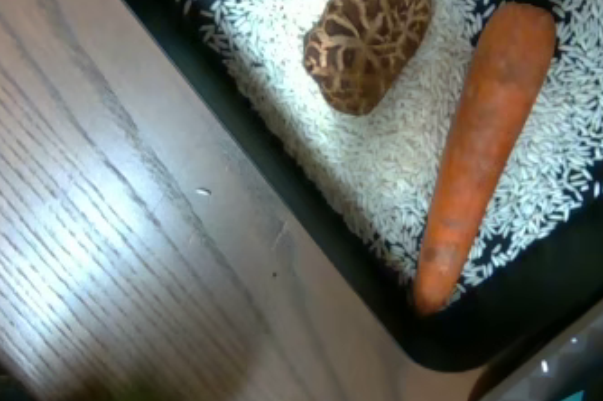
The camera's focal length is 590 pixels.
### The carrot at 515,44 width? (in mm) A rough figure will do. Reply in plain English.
In reality, the carrot at 515,44 is 24 mm wide.

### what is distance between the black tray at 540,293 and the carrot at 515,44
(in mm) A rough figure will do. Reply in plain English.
Between the black tray at 540,293 and the carrot at 515,44, the distance is 105 mm.

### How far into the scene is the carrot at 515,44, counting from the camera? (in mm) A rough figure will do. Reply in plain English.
The distance between the lens and the carrot at 515,44 is 215 mm.

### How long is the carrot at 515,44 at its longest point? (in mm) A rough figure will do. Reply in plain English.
The estimate for the length of the carrot at 515,44 is 130 mm.

